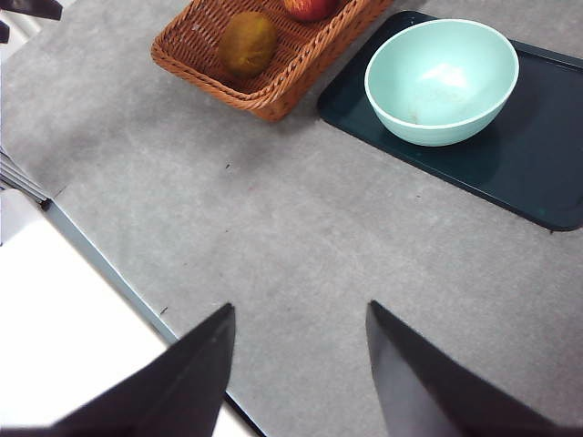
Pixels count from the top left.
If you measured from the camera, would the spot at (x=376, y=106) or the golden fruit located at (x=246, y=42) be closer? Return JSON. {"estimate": "spot at (x=376, y=106)"}
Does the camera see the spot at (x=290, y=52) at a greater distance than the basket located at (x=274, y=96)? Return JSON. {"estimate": true}
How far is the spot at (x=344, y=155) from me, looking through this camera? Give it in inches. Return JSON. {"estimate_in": 15.8}
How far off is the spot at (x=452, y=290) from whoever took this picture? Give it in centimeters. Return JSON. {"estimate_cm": 31.6}
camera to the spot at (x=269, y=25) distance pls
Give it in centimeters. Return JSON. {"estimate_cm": 44.5}
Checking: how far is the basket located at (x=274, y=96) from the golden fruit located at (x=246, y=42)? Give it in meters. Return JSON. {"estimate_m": 0.100}
